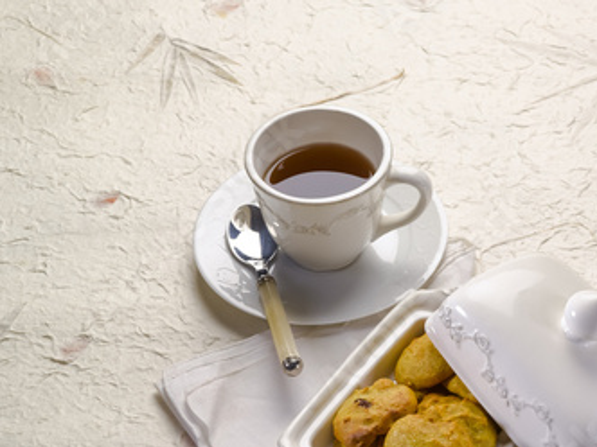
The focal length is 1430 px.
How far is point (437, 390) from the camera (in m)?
0.820
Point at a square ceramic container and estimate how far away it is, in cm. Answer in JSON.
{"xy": [515, 379], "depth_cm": 77.1}
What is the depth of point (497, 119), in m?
0.984
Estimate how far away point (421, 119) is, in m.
0.983
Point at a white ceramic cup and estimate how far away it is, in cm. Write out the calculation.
Position in the image: (338, 212)
Endpoints: (263, 124), (378, 237)
Span in pixels = sqrt((378 - 263)^2 + (237 - 124)^2) = 161 px
True span ≈ 9.5 cm
Depth = focal length * true span / span in pixels = 1430 * 9.5 / 161 = 84.4 cm
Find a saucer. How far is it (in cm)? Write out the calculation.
Position in the image: (328, 288)
Endpoints: (195, 259), (437, 264)
Span in pixels = sqrt((437 - 195)^2 + (264 - 259)^2) = 242 px
True span ≈ 14.8 cm
Depth = focal length * true span / span in pixels = 1430 * 14.8 / 242 = 87.5 cm
